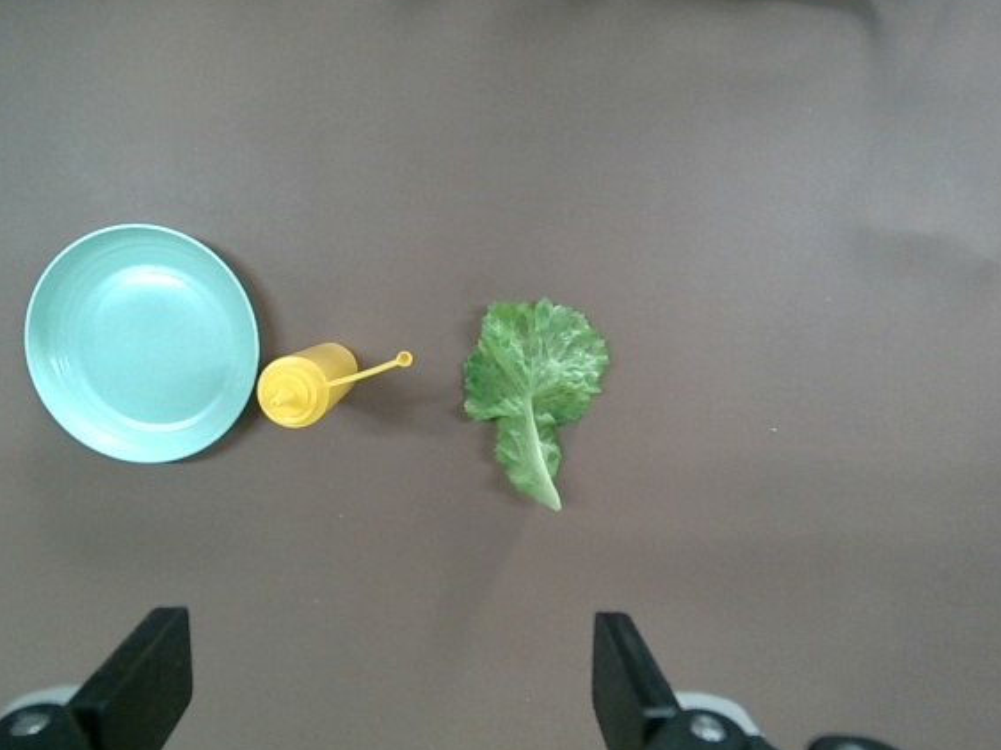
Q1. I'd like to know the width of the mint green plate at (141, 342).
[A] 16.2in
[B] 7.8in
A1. [B] 7.8in

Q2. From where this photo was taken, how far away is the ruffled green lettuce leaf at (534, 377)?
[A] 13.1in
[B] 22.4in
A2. [B] 22.4in

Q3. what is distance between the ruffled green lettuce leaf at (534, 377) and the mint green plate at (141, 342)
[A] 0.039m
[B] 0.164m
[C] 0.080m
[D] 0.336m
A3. [D] 0.336m

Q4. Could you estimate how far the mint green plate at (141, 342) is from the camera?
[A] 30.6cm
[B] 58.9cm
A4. [B] 58.9cm

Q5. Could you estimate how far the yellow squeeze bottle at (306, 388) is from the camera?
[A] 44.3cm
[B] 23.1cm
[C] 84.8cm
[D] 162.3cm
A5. [A] 44.3cm

